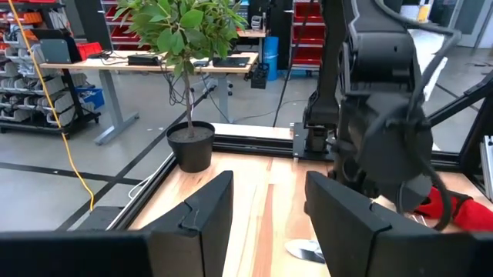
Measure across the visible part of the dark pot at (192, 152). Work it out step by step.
Actual size ≈ 9.9 cm
Opposite edges: (170, 146), (212, 146)
Size in the image = 212 − 170 = 42 px
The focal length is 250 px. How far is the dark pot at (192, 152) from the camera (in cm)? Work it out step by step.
Distance = focal length × actual size ÷ size in the image = 250 × 9.9 ÷ 42 = 58.9 cm
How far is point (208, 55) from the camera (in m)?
0.490
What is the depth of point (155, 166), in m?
2.127
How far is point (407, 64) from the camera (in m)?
0.263
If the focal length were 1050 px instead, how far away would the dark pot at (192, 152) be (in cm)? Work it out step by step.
Distance = focal length × actual size ÷ size in the image = 1050 × 9.9 ÷ 42 = 247.5 cm
